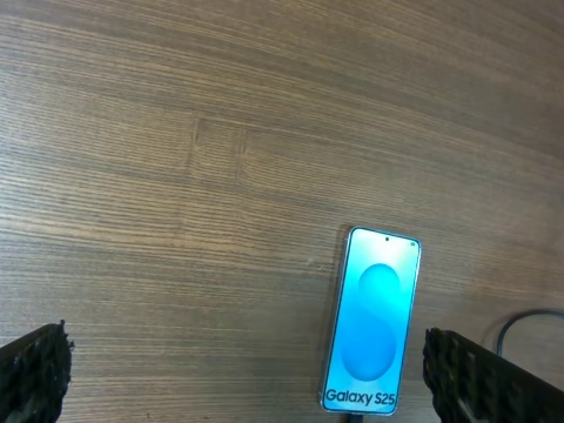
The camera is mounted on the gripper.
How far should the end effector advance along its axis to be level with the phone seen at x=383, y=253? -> About 7.6 in
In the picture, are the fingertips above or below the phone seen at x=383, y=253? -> Below
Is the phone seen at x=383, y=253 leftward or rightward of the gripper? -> Right
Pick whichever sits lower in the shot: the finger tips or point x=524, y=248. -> The finger tips
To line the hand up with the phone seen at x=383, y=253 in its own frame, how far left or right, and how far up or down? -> 4.2 in to the right; 3.7 in down
